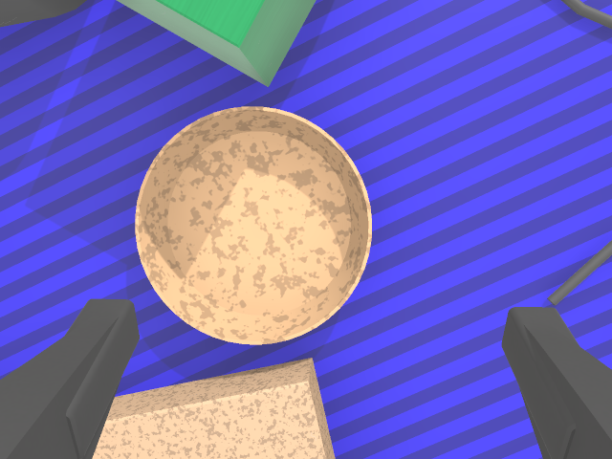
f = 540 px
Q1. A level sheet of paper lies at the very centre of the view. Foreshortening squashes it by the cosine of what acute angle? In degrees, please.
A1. 6°.

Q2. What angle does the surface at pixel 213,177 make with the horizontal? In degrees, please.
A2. 0°.

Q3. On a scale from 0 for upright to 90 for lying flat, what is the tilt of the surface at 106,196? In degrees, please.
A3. 90°.

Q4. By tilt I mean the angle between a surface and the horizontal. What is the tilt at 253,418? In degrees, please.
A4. 0°.

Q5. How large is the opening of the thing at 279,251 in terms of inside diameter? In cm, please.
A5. 8 cm.

